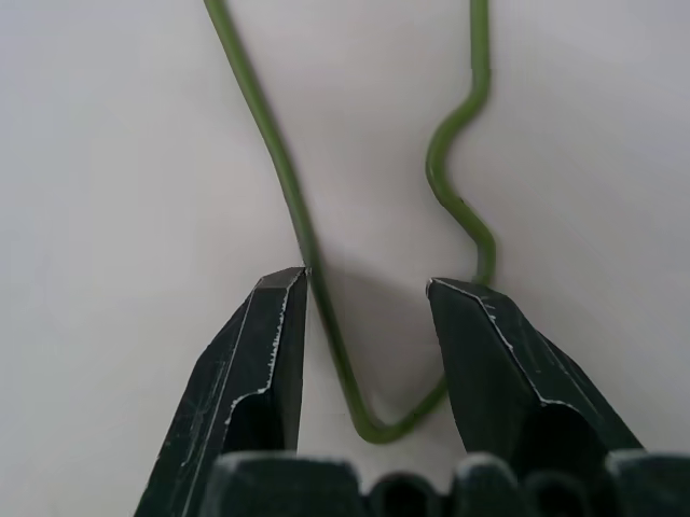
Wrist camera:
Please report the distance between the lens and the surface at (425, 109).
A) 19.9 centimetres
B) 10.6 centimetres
B) 10.6 centimetres

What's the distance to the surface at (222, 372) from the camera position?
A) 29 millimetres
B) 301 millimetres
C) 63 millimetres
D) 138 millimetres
C) 63 millimetres

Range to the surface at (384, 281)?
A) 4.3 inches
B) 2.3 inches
A) 4.3 inches

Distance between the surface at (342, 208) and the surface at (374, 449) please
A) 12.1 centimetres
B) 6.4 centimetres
B) 6.4 centimetres

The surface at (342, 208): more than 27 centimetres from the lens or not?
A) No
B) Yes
A) No

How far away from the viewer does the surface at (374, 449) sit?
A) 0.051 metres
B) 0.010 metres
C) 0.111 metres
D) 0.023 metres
C) 0.111 metres

